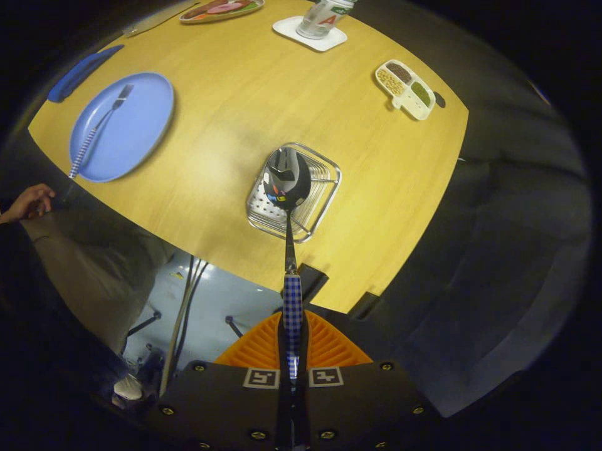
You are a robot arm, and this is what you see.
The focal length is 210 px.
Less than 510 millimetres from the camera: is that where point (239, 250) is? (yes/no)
yes
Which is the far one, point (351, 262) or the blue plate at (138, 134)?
point (351, 262)
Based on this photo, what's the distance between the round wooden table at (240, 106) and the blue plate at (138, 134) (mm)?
about 162 millimetres
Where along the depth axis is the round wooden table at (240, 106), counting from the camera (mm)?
about 240 millimetres
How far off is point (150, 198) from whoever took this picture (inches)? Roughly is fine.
about 10 inches
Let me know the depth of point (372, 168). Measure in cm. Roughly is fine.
about 32 centimetres
